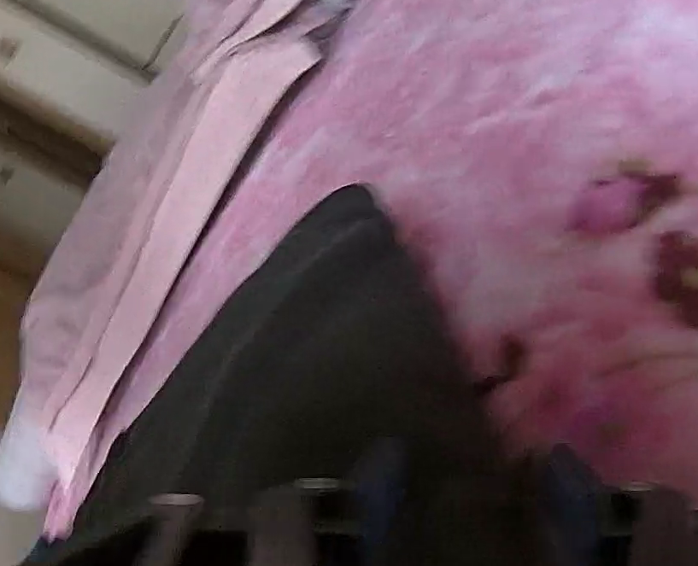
Point (138, 226) is at a depth of 79 cm.
Of the two, point (244, 213) and point (645, 547), the one nearest the camera is point (645, 547).
In camera coordinates, point (253, 97) has a depth of 74 cm.
